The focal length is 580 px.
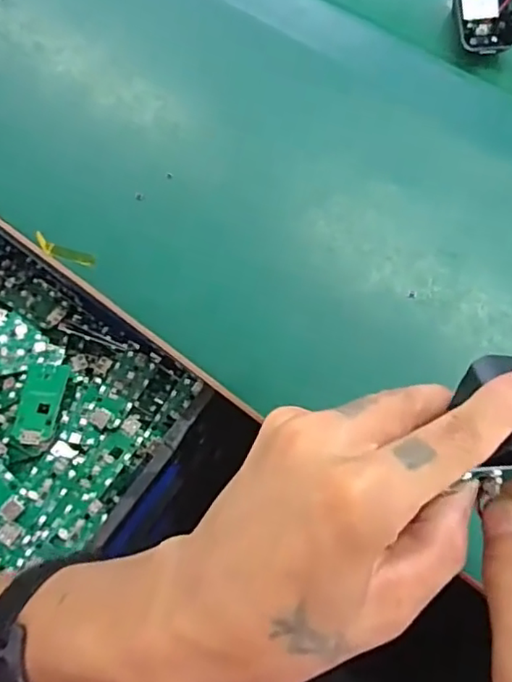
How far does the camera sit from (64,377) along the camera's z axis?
0.477 m

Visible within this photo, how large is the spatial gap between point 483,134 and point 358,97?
0.098 meters

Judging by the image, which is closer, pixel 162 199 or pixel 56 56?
pixel 162 199

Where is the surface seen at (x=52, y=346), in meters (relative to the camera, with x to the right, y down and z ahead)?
(-0.167, 0.003, 0.491)

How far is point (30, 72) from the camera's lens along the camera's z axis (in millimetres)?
453

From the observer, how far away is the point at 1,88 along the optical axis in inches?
17.72

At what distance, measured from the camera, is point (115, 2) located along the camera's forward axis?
0.467 metres

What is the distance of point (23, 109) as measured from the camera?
1.448ft

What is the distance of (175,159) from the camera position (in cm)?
41.7

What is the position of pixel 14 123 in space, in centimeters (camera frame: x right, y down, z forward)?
(-18.6, -16.8, 43.9)

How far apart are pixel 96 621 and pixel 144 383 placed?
258 mm

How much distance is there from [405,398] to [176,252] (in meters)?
0.227

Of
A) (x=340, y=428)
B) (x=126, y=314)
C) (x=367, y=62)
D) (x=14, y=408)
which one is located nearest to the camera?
(x=340, y=428)

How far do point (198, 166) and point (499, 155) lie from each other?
0.219m

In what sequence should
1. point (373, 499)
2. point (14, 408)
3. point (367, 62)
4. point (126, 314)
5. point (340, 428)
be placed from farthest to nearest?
1. point (14, 408)
2. point (367, 62)
3. point (126, 314)
4. point (340, 428)
5. point (373, 499)

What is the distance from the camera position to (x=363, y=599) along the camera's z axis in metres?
0.194

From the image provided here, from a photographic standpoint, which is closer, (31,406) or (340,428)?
(340,428)

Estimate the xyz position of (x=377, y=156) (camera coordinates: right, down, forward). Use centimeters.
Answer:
(9.1, -13.7, 41.2)

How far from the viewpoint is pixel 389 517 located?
181mm

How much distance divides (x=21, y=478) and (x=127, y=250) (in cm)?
19.2

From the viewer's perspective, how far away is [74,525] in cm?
44.6

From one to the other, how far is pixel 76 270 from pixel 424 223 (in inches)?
9.50

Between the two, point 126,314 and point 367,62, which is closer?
point 126,314
